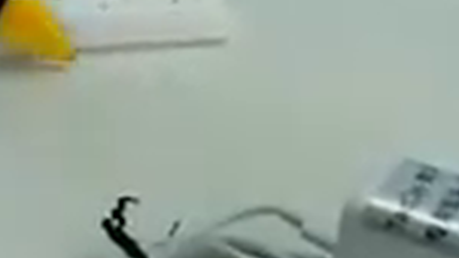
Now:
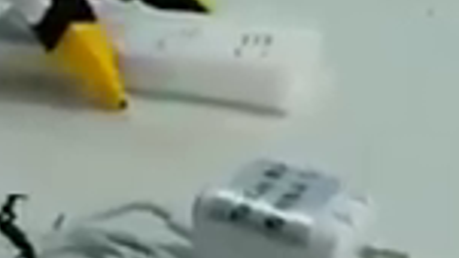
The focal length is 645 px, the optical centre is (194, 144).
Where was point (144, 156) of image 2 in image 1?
[255, 153]
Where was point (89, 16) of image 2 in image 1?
moved
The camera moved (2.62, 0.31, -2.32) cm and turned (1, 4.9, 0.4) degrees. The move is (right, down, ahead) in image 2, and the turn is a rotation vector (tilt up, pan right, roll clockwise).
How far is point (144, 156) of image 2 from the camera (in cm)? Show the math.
In image 1: (255, 153)
Lens distortion: small
Without the rotation = (255, 153) rotated by (-1, -4.9, -0.4) degrees = (200, 164)
Parallax in x = 200 - 144 = 56 px
Pixels from centre = 200 - 194 = 6 px
Depth = (focal length * move right - pixels from centre * move ahead) / parallax = (645 * 2.62 - 6 * (-2.32)) / 56 = (1689.9 - (-13.92)) / 56 = 1703.82 / 56 = 30.4 cm
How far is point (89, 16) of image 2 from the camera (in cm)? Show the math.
In image 1: it moved, so can't triangulate
Estimated depth: about 36.6 cm
